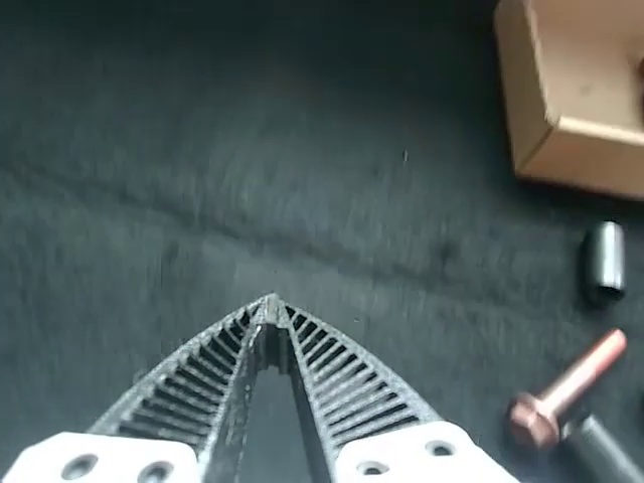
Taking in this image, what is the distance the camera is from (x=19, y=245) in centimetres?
17.9

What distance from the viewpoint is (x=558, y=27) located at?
0.326 metres

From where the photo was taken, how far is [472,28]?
1.029 feet

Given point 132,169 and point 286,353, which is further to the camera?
point 132,169

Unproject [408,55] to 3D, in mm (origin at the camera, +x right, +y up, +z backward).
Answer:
(59, 112, -285)

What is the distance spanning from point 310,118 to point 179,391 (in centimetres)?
17.9

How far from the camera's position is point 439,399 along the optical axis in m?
0.171

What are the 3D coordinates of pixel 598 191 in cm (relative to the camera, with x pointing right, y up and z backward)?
(15.4, 2.4, -24.8)

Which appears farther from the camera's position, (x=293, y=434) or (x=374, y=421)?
(x=293, y=434)

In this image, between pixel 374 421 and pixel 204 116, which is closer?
pixel 374 421

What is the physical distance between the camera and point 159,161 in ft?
0.691

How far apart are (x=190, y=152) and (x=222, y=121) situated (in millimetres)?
26

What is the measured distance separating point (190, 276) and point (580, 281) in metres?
0.176

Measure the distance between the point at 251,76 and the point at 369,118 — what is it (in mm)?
69

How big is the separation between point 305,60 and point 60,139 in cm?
13.6

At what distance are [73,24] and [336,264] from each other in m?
0.198

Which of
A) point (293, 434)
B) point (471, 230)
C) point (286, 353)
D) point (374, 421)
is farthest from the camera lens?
point (471, 230)

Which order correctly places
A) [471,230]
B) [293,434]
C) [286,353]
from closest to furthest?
[286,353] → [293,434] → [471,230]

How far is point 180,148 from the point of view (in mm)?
217

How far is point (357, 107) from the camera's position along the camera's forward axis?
0.252 metres

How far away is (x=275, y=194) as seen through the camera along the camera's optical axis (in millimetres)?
211

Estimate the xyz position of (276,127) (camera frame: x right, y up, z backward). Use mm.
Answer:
(-19, 56, -234)

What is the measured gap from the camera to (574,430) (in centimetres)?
16.3
